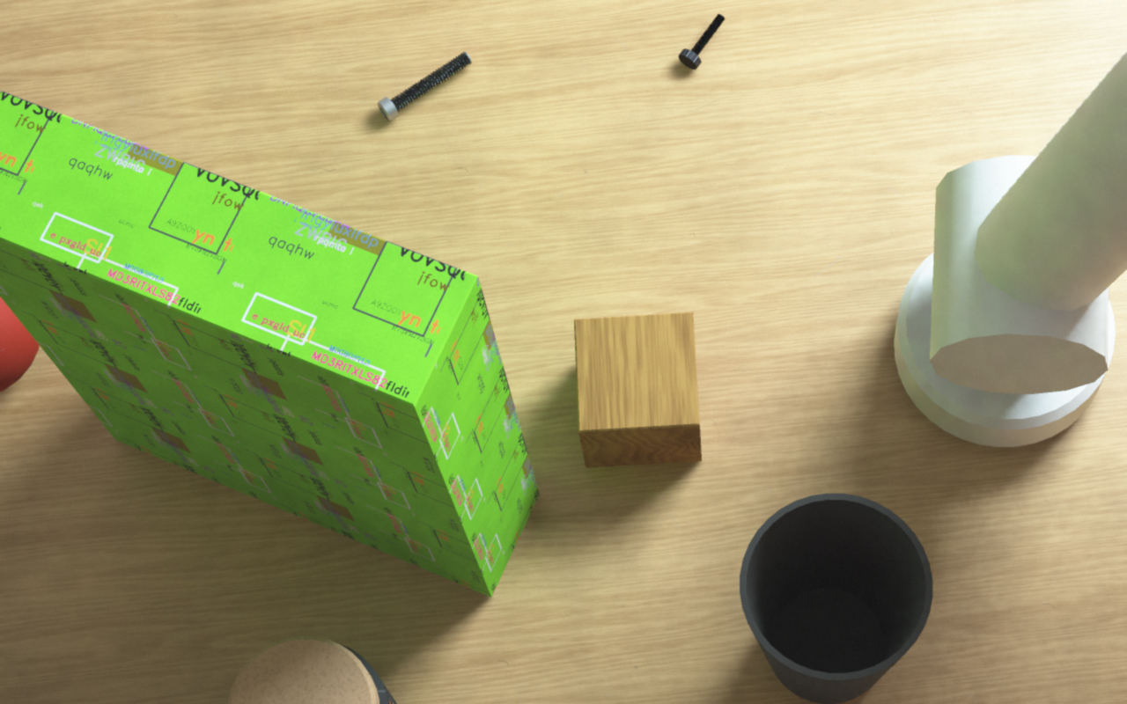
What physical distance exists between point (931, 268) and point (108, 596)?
1.429ft

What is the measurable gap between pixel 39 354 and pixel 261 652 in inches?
9.89

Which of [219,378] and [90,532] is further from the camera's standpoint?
[90,532]

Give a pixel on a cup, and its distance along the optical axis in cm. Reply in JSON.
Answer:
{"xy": [835, 594], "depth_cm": 113.2}

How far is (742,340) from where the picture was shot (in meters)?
1.185

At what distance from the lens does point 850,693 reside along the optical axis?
1075 millimetres

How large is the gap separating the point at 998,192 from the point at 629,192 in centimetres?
22.6

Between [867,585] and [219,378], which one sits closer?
[219,378]

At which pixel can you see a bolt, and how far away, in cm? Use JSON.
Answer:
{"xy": [693, 54], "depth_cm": 122.9}

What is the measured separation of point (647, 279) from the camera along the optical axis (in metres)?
1.200

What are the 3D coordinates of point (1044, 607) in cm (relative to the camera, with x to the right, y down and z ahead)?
(23.0, 12.2, 112.7)

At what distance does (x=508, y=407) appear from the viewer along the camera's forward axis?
1027 millimetres

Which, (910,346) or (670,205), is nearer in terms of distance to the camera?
(910,346)

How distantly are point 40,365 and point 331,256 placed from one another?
0.357 m

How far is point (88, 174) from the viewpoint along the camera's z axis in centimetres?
92.1

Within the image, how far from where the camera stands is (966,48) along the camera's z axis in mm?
1232

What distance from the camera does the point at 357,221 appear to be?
122.2 centimetres

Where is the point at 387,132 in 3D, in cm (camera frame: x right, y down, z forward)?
(-9.2, -11.6, 123.9)

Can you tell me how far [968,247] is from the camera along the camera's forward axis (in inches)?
41.63
